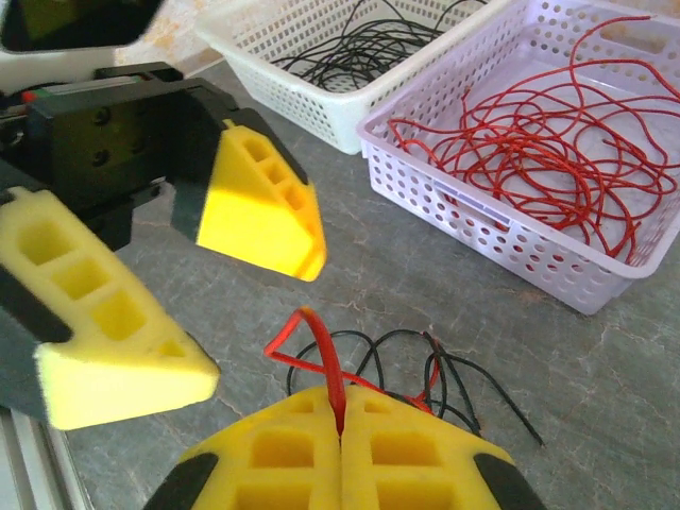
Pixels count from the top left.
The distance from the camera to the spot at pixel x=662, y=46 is 444 mm.
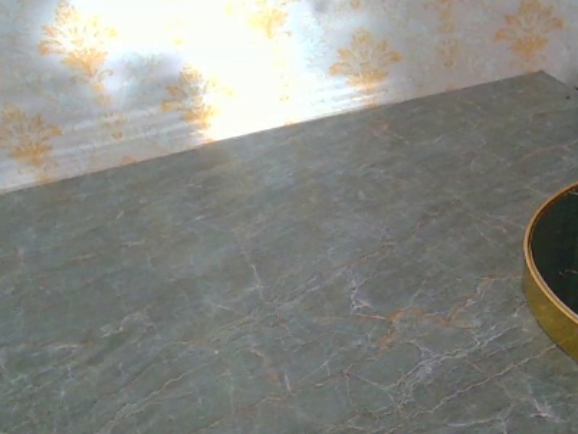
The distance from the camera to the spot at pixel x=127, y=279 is 339 mm.
